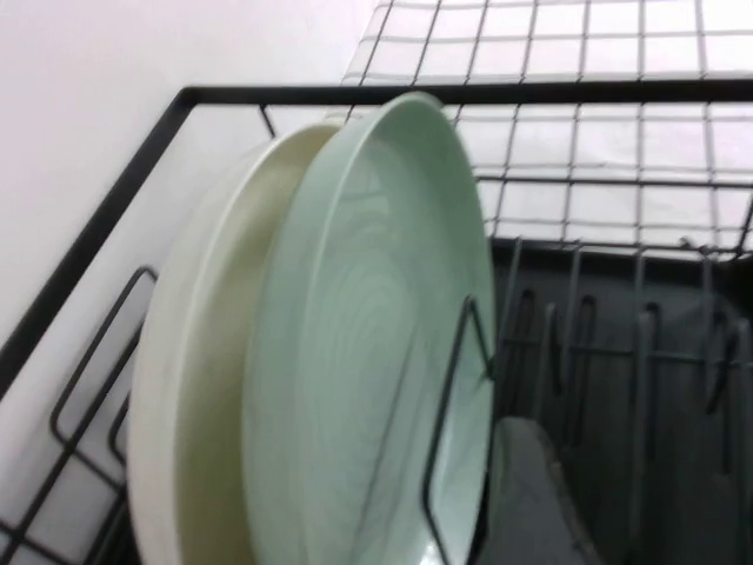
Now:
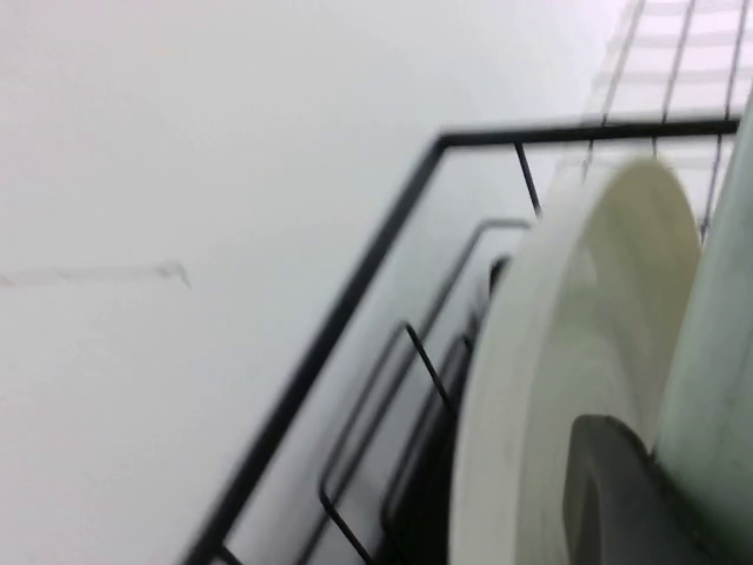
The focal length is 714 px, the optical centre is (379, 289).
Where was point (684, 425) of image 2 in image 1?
moved
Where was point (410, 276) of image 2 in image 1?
[163, 224]
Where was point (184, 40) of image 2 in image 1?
out of view
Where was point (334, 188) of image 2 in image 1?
[66, 138]
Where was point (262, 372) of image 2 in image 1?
out of view
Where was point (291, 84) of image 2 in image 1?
[9, 30]
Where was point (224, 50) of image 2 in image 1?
out of view
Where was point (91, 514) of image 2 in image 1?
out of view
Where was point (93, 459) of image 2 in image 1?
out of view
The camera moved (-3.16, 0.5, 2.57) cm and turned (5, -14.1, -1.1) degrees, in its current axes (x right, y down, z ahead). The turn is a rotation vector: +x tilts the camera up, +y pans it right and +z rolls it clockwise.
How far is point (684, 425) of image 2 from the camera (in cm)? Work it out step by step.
Same point in image 1: it moved, so can't triangulate
Estimated depth: about 9.5 cm
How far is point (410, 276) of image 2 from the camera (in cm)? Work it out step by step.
Same point in image 1: (163, 224)
Lens distortion: small
Without the rotation = (163, 224) rotated by (-5, 14.1, 1.1) degrees = (346, 286)
Disparity in x = 346 - 410 = -64 px
Pixels from centre = 346 - 379 = -33 px
Depth = (focal length * move right - pixels from centre * move ahead) / disparity = (714 * (-3.16) - (-33) * 2.57) / (-64) = (-2256.24 - (-84.81)) / (-64) = -2171.43 / (-64) = 33.9 cm
